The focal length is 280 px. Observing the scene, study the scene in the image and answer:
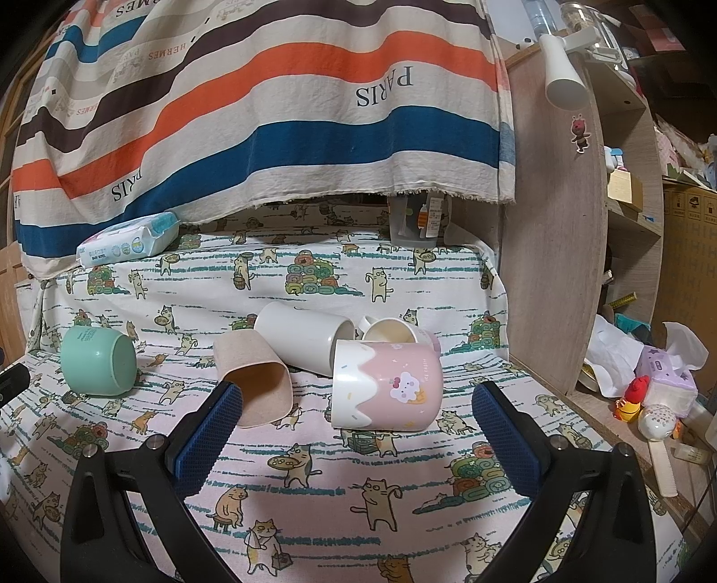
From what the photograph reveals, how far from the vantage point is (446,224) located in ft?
1.425

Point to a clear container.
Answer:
[415, 223]

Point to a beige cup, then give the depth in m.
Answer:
(253, 381), 0.284 m

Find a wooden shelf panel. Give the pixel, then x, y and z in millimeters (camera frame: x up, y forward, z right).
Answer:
(556,246), at (62, 292, 260)

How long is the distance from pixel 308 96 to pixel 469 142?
0.228 metres

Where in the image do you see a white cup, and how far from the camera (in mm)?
(301, 344), 315 mm

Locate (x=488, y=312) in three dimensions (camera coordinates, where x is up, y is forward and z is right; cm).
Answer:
(-3.5, 44.1, 22.5)

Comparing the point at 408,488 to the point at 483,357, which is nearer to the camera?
the point at 408,488

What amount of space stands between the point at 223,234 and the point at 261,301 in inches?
6.85

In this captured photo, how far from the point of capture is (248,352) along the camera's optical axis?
24.7 cm

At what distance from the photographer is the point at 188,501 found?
0.433 feet

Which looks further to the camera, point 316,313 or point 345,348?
point 316,313

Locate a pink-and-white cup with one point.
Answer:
(385, 386)

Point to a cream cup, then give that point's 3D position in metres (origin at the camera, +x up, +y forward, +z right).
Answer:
(394, 332), at (-0.049, 0.324, 0.043)

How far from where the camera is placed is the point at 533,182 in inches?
12.53

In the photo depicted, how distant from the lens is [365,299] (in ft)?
1.336

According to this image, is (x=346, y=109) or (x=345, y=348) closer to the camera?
(x=345, y=348)

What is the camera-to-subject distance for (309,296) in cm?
39.3

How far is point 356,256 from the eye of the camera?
0.393 metres

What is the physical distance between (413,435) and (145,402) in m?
0.308

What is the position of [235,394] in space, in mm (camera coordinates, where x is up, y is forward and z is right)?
(-42, 100, -51)

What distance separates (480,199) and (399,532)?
386 millimetres

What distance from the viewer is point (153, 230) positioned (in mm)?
350
